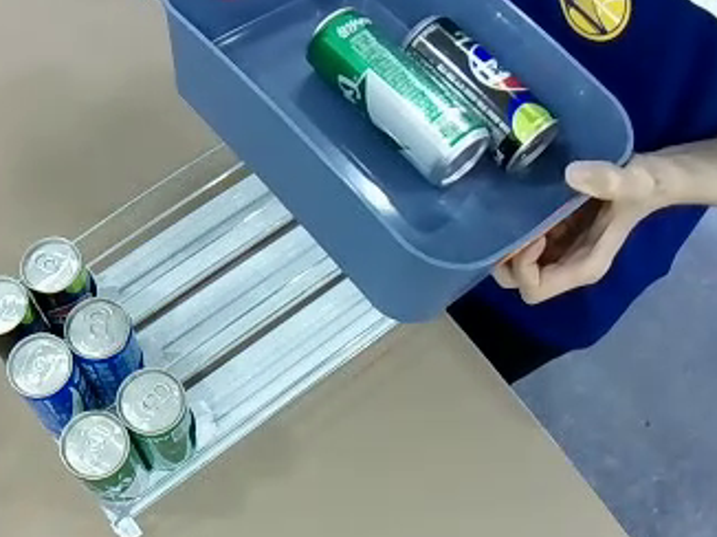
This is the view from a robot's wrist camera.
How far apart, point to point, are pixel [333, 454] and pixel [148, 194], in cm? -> 32.5 centimeters
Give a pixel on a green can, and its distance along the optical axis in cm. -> [394, 91], 51.1 centimeters
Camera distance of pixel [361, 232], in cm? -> 46.2 centimeters
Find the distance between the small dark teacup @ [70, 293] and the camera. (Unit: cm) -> This image doesn't seem to have a small dark teacup in it.
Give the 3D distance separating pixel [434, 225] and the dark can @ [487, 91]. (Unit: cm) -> 9.7 centimeters
